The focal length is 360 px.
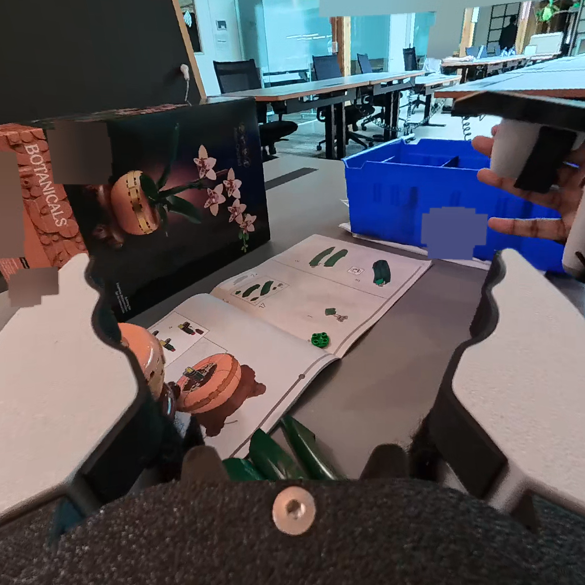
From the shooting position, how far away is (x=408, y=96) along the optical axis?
176.12 inches

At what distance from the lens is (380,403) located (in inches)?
10.62

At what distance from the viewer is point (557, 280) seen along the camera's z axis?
37.9cm

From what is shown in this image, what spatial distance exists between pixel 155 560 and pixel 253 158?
17.58 inches

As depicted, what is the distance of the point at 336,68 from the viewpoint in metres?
3.770

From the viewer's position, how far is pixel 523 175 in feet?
0.865

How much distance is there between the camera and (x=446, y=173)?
38.0cm

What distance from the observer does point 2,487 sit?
60mm

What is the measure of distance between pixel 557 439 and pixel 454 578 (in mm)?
32

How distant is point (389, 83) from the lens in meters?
3.495

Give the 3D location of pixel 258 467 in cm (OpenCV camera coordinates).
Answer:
(-2.0, 10.2, 22.8)

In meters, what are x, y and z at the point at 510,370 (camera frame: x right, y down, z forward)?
(0.044, 0.015, 0.075)

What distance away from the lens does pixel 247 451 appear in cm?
24.5

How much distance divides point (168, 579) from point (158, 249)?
365 mm

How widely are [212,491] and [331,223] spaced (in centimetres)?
53.3

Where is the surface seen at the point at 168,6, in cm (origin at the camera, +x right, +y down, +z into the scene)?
(-16.0, -37.4, 44.0)
